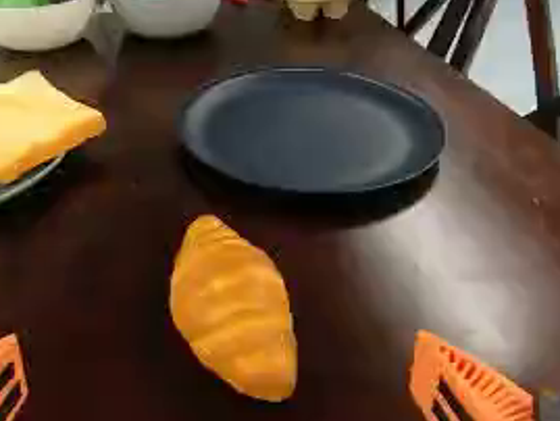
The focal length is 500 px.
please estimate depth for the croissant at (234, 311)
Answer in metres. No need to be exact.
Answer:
Roughly 0.27 metres.
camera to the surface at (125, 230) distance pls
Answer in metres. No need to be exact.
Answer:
Depth: 0.37 metres.
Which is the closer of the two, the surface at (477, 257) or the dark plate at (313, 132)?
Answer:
The surface at (477, 257), by the look of it.
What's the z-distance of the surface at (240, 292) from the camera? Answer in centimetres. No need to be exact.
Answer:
About 27 centimetres.
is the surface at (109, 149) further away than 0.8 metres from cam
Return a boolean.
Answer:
False
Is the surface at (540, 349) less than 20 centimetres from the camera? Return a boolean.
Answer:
False
